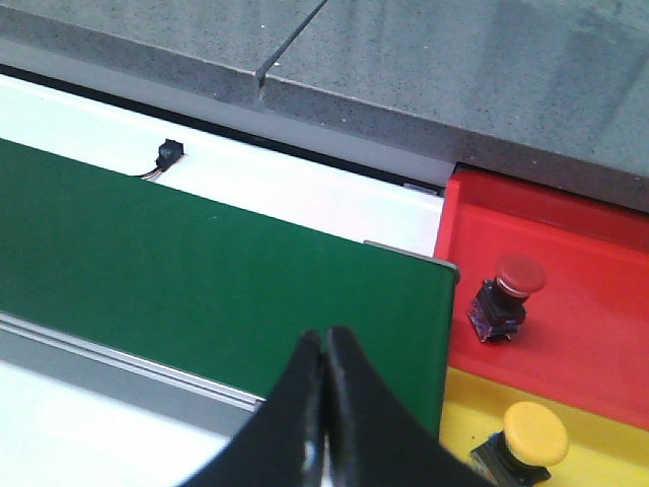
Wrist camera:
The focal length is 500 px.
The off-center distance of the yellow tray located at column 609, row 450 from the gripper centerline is 8.1 in to the right.
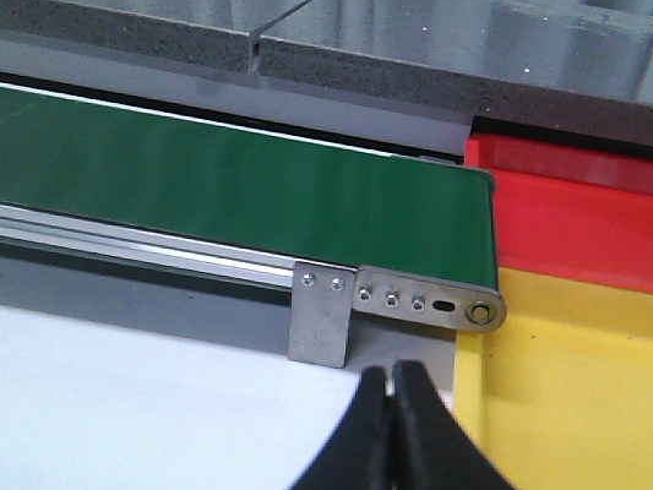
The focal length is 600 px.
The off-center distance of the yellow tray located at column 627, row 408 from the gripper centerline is 5.3 in to the right.
